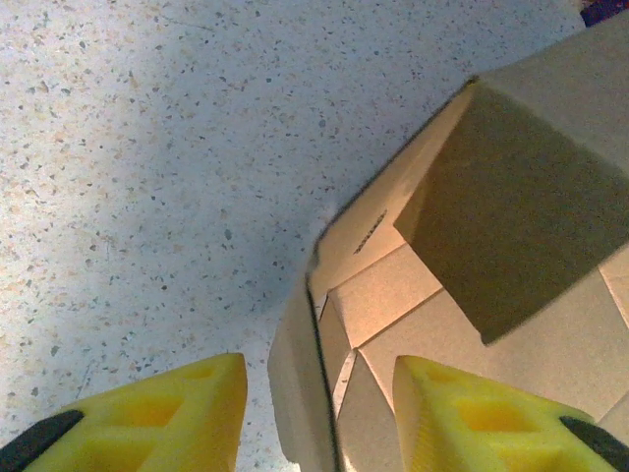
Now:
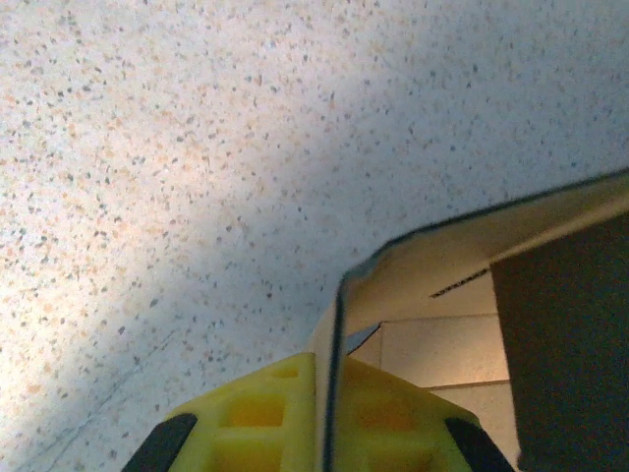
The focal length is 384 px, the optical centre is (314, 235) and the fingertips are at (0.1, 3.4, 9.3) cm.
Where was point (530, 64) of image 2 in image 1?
out of view
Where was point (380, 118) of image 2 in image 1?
[189, 78]
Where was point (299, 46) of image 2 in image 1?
[69, 34]
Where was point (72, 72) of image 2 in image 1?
out of view
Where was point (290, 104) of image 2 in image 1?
[91, 100]
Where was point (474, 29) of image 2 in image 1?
out of view
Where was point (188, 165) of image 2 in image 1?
[14, 206]
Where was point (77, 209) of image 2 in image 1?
out of view
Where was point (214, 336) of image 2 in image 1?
[132, 348]
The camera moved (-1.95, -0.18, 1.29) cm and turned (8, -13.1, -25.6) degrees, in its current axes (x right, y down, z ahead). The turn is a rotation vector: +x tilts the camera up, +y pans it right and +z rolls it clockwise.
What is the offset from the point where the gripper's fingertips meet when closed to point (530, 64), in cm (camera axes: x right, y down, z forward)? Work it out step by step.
Same point in image 1: out of view, so can't triangulate
Depth by eye: about 22.6 cm
Right of the camera: about 12.9 cm
Down from the camera: about -10.2 cm
Offset = (right, down, depth) - fingertips = (12.9, -10.2, 22.6) - (0.1, 3.4, 9.3) = (12.8, -13.6, 13.3) cm
Between the fingers? no
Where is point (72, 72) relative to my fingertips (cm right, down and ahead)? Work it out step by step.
Same point in image 1: out of view, so can't triangulate
Depth by eye: about 19.2 cm
Right of the camera: about -12.3 cm
Down from the camera: about -8.3 cm
Offset = (right, down, depth) - fingertips = (-12.3, -8.3, 19.2) - (0.1, 3.4, 9.3) = (-12.4, -11.7, 9.9) cm
Between the fingers? no
